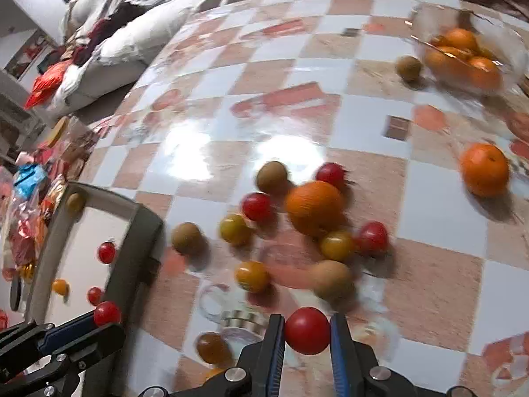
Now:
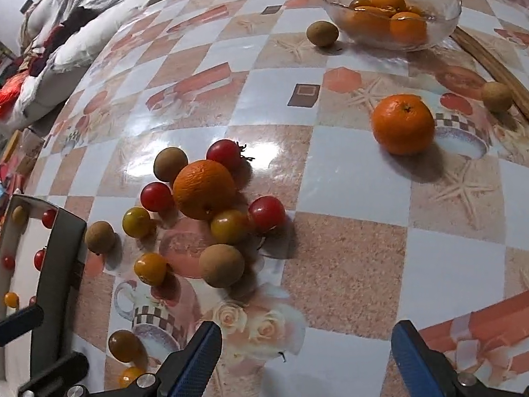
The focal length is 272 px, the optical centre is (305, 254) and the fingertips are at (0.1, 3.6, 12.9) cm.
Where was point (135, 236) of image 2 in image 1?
[232, 242]
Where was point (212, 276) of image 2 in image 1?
[325, 289]
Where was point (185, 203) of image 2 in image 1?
[302, 219]
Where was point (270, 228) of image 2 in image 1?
[379, 250]
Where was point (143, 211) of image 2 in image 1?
[242, 219]
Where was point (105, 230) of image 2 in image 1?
[195, 232]
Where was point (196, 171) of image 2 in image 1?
[315, 191]
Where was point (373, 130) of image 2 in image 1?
[461, 171]
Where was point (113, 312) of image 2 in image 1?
[195, 313]
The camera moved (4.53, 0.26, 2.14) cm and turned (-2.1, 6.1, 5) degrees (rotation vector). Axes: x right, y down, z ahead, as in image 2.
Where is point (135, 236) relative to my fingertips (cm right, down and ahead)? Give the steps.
Same point in image 1: (232, 242)
Lens distortion: too large to triangulate
Estimated depth ≈ 16.2 cm
Right of the camera ≈ -11.8 cm
Down from the camera ≈ -1.3 cm
Offset = (right, down, depth) − fingertips = (-11.8, -1.3, 16.2) − (0.1, 3.6, 12.9) = (-11.9, -4.9, 3.3) cm
If I closed now, would that point be between the fingertips? no
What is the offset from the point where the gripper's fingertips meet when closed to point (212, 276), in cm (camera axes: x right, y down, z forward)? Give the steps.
Same point in image 1: (325, 289)
Lens distortion: small
Without the rotation = (325, 289) rotated by (2.1, -6.1, -5) degrees = (299, 278)
Shift in x = 299 − 212 = 87 px
Pixels from centre = 299 − 305 = -6 px
Depth = (focal length × move right − pixels from centre × move ahead) ÷ shift = (272 × 4.53 − (-6) × 2.14) ÷ 87 = (1232.16 − (-12.84)) ÷ 87 = 1245 ÷ 87 = 14.3 cm
Right of the camera ≈ -5.1 cm
Down from the camera ≈ 1.2 cm
Offset = (right, down, depth) − fingertips = (-5.1, 1.2, 14.3) − (0.1, 3.6, 12.9) = (-5.2, -2.4, 1.4) cm
If I closed now, would that point be between the fingertips? no
